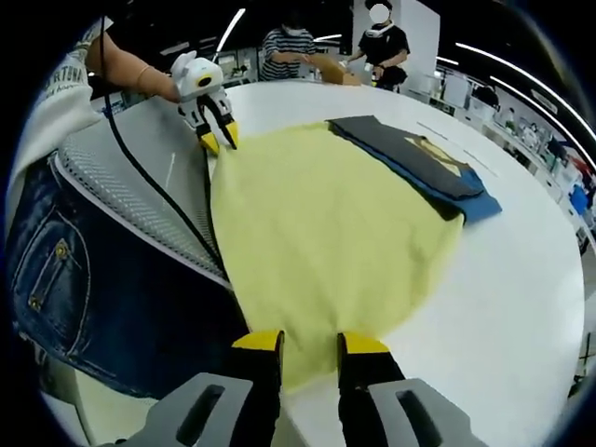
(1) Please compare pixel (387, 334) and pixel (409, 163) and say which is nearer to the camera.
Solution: Pixel (387, 334)
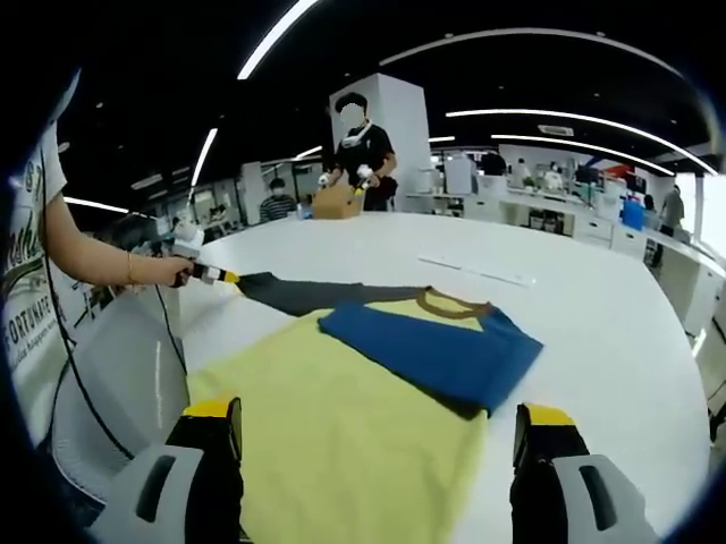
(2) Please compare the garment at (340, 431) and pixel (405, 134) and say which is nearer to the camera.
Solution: The garment at (340, 431)
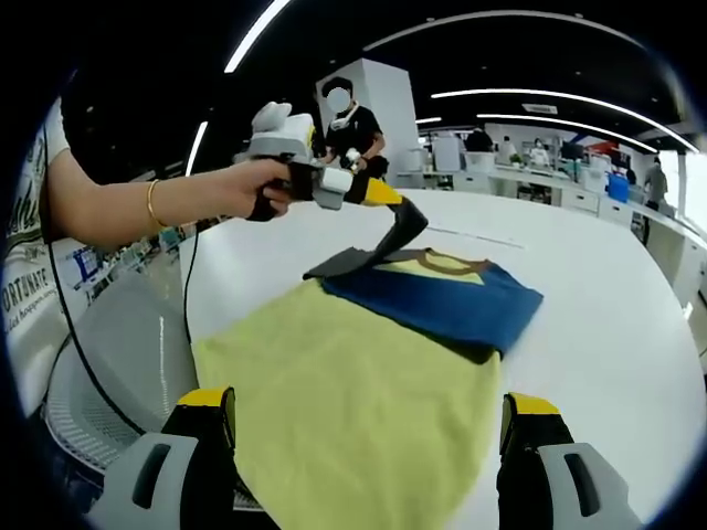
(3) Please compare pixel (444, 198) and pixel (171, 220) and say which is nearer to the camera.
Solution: Pixel (171, 220)
